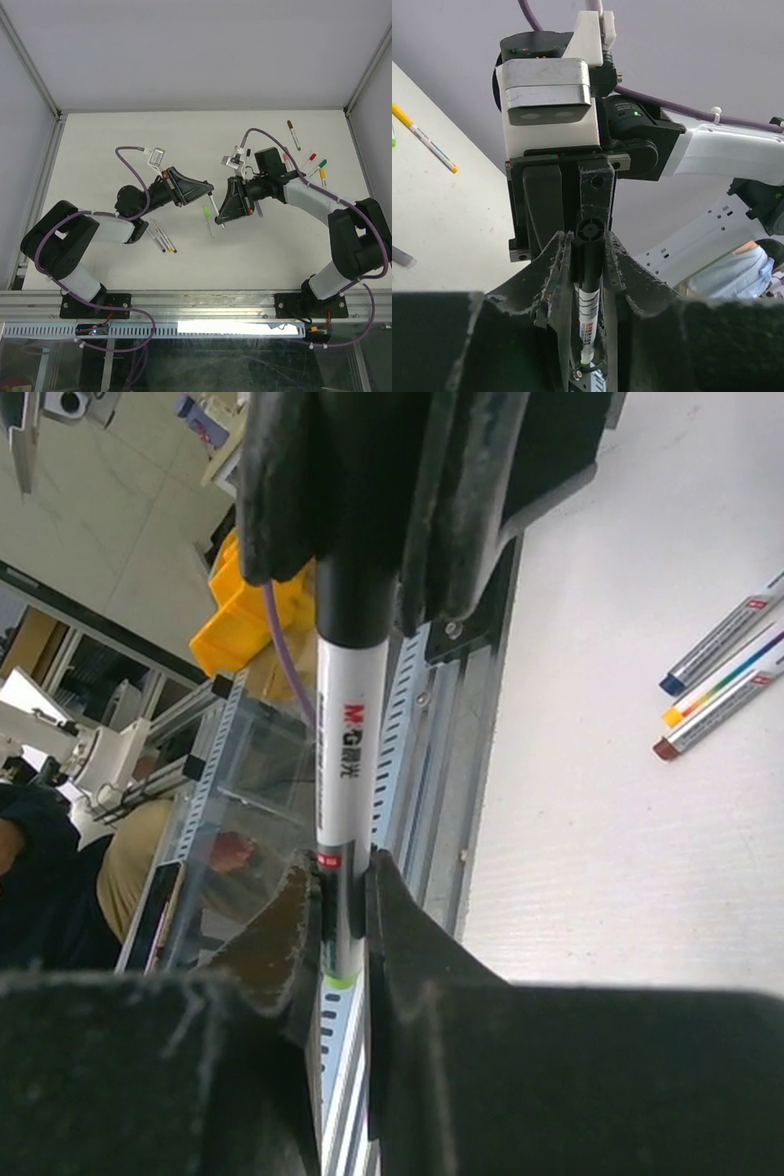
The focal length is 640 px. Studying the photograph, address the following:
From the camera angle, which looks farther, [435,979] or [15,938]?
[15,938]

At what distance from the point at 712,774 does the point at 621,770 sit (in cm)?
4.6

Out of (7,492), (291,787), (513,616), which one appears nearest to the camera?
(513,616)

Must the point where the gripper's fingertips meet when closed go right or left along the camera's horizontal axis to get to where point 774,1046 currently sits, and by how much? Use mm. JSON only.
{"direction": "right", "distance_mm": 30}

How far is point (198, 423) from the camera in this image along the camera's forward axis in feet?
6.874

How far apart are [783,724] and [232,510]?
3001 mm

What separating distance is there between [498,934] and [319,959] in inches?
10.52

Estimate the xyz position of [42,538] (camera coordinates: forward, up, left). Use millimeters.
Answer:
(2349, 944, 1345)

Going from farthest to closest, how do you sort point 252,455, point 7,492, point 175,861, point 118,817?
1. point 7,492
2. point 118,817
3. point 175,861
4. point 252,455

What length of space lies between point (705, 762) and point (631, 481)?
0.214m

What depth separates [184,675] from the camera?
2701mm

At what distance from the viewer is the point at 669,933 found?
270mm

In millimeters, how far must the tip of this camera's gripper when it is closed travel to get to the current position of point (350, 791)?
46

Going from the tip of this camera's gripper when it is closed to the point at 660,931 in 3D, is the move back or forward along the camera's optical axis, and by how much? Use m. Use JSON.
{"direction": "forward", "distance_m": 0.124}

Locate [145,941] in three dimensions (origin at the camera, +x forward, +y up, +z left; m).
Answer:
(0.696, -0.177, 0.279)

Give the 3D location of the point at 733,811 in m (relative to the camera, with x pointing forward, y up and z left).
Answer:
(0.272, -0.011, -0.141)

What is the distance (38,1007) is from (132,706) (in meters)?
2.889

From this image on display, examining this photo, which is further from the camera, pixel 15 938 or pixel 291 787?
pixel 15 938

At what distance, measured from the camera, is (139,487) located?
8.551ft

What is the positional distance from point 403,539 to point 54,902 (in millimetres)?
1105

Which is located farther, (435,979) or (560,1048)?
(435,979)

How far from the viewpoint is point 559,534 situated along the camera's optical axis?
438 millimetres

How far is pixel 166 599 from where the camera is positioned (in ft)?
8.763

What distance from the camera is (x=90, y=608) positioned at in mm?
2465

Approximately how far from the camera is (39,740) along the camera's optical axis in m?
0.950

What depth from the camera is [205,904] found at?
670 millimetres

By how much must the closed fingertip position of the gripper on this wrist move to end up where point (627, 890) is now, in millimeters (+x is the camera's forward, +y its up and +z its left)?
(143, -30, -116)
